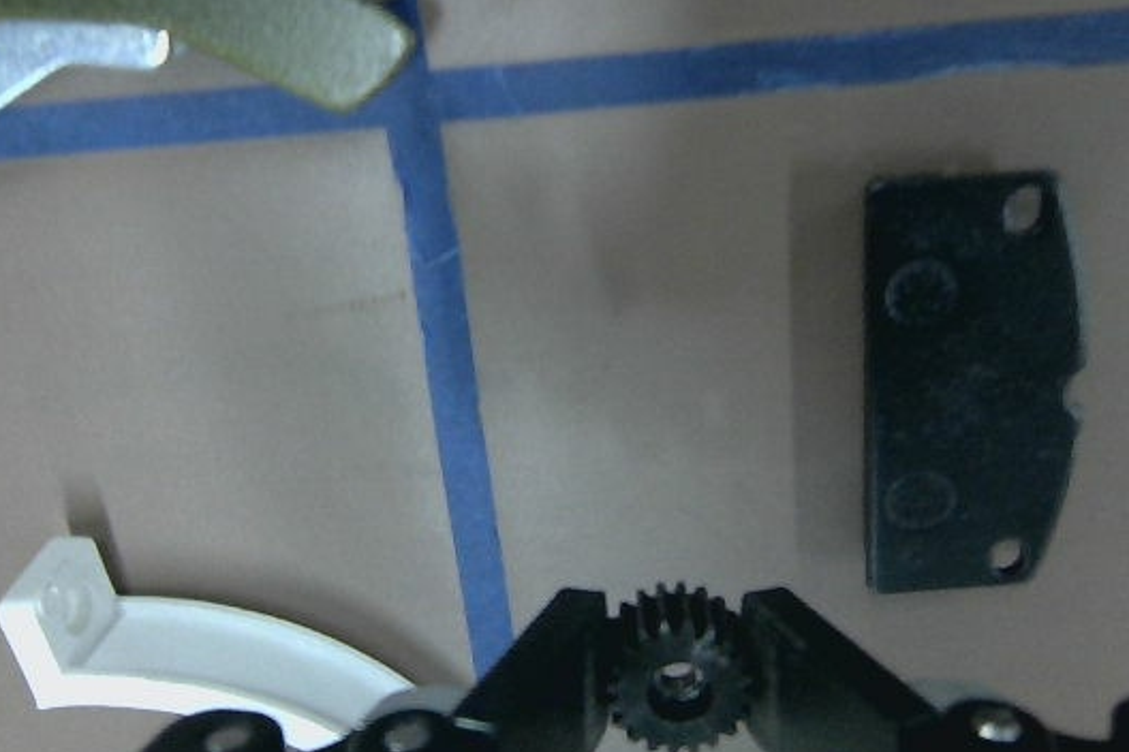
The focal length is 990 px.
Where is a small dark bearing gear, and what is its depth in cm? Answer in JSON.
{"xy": [681, 691], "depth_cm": 14.0}
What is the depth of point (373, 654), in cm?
21.7
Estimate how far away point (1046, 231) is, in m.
0.175
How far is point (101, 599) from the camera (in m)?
0.200
